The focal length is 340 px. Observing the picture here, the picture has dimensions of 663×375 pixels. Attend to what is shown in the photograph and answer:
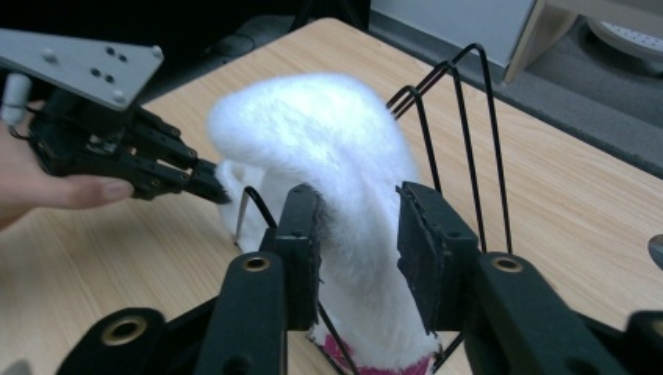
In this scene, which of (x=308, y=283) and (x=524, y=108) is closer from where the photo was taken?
(x=308, y=283)

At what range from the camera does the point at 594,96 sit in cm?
129.5

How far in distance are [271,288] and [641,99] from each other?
1.726 meters

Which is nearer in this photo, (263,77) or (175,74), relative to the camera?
(263,77)

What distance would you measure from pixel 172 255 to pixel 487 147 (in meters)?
0.348

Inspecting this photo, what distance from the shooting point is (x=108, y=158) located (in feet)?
0.727

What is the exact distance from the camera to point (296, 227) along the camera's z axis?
79 mm

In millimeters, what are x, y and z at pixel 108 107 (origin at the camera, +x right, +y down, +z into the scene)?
(-134, -48, 204)

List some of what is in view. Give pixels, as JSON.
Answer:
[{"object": "rack wires", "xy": [460, 100]}, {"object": "plush", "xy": [313, 133]}]

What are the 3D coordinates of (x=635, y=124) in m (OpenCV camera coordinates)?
(1.080, -0.223, 1.195)

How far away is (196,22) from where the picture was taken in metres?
1.385

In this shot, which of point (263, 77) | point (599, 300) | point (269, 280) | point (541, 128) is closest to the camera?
point (269, 280)

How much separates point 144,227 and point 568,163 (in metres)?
0.448

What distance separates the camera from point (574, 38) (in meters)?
1.537

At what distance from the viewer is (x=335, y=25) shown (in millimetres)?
556

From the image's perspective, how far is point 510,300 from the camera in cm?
5.7

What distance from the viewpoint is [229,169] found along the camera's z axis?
0.912 ft

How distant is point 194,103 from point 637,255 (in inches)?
19.91
